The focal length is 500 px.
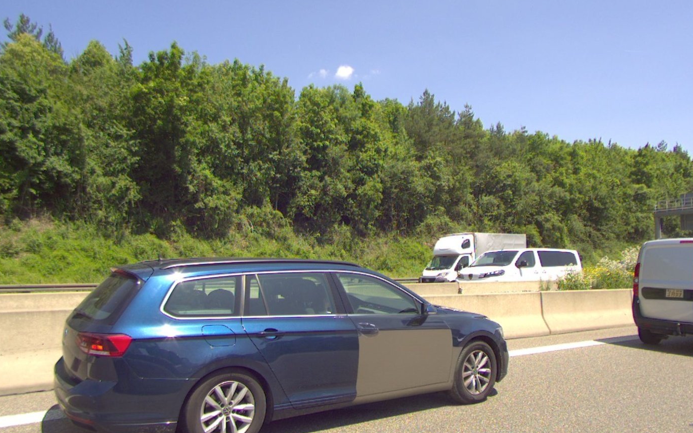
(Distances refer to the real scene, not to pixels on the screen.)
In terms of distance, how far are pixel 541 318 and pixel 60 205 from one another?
3207 cm

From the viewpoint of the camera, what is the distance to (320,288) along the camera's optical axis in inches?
170

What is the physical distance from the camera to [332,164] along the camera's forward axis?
4313cm

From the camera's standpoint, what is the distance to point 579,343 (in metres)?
8.86

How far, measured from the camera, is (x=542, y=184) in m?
58.1

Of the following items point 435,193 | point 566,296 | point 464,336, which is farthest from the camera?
point 435,193

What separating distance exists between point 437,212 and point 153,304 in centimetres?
4962

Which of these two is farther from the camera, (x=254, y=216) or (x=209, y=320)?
(x=254, y=216)

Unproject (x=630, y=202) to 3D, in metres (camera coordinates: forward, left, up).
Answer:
(74.84, -40.21, 1.75)

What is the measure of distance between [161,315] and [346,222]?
40129 millimetres

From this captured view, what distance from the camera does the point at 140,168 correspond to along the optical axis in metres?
35.8

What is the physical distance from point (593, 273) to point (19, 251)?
94.6 feet

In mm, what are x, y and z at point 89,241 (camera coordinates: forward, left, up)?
(29834, 16130, -1467)

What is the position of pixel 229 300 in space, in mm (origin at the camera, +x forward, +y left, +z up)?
(3715, 901, -620)

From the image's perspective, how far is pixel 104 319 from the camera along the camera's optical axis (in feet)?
10.6

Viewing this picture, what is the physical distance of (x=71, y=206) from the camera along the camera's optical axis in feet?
106

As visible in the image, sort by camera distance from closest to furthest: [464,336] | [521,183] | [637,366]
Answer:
[464,336]
[637,366]
[521,183]

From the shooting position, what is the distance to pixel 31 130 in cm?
2982

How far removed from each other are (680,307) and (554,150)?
61.5 metres

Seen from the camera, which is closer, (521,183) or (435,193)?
(435,193)

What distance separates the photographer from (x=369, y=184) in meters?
42.9

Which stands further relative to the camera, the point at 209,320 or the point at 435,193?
the point at 435,193

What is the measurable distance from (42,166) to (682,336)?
108 feet
